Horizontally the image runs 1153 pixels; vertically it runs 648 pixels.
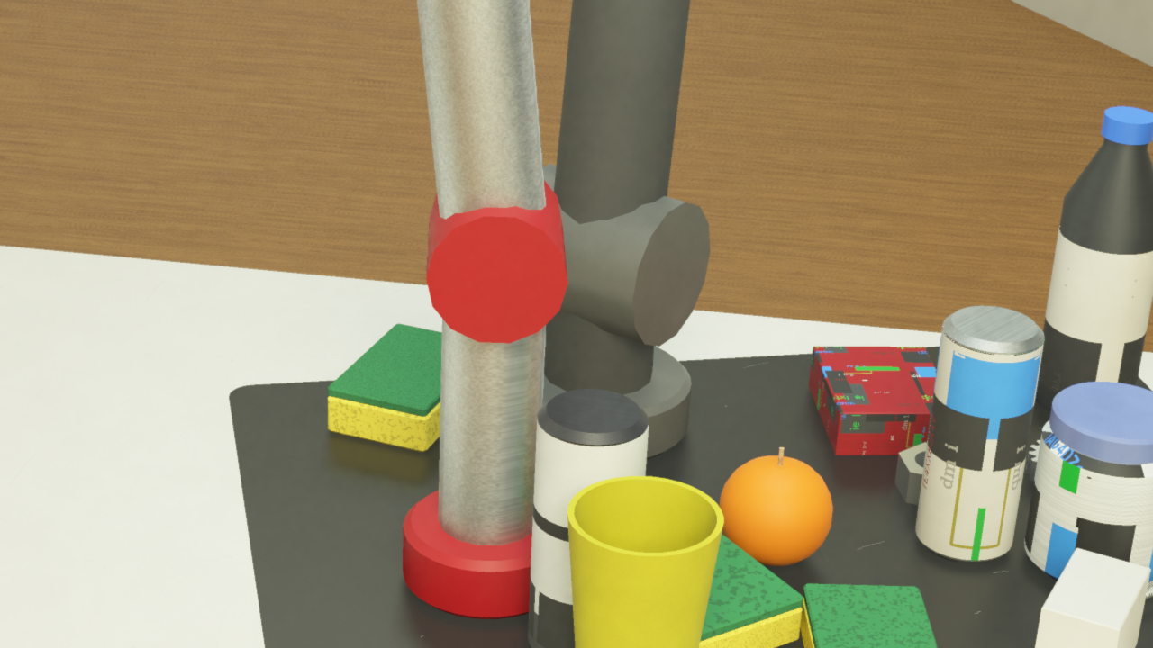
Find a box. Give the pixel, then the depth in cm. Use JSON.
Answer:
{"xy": [873, 397], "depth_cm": 125.9}

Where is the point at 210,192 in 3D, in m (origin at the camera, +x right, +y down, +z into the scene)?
(-0.669, -0.241, 3.867)

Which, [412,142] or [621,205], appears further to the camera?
[412,142]

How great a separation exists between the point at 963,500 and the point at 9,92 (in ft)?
11.463

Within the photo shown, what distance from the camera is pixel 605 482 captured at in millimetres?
985

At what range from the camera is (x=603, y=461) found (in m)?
0.985

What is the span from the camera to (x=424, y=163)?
404.5 centimetres

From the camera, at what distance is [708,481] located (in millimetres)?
1218

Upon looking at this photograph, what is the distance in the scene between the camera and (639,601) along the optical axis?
941 mm

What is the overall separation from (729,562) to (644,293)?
173 millimetres

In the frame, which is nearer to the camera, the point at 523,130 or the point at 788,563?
the point at 523,130

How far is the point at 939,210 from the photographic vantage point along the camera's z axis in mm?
3949

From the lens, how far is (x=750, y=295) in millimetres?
3562

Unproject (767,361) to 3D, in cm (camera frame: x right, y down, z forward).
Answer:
(12.3, 2.4, 136.3)

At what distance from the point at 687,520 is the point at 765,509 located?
0.421 feet

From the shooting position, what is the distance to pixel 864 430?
49.06 inches

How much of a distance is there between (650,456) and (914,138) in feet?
10.374

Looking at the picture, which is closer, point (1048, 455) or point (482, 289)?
point (482, 289)
